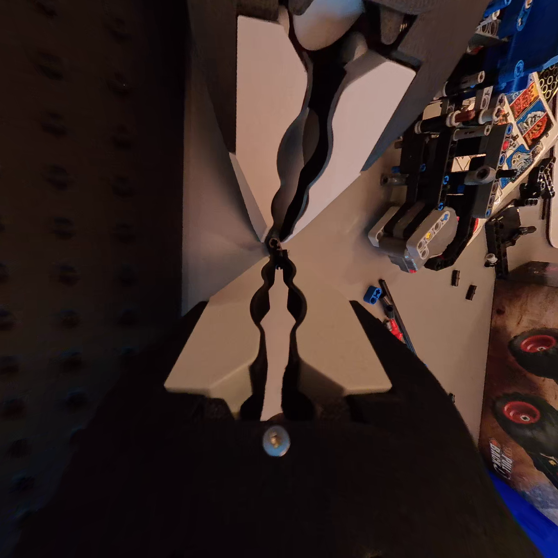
point 530,40 distance from viewpoint: 124 millimetres
depth of point 438,5: 70 millimetres
point 29,499 observed depth: 120 millimetres
range to point 336,42: 94 millimetres
point 454,212 distance from lens: 161 millimetres
point 455,431 distance to camera: 55 millimetres
point 455,431 to point 530,40 dist: 198 millimetres
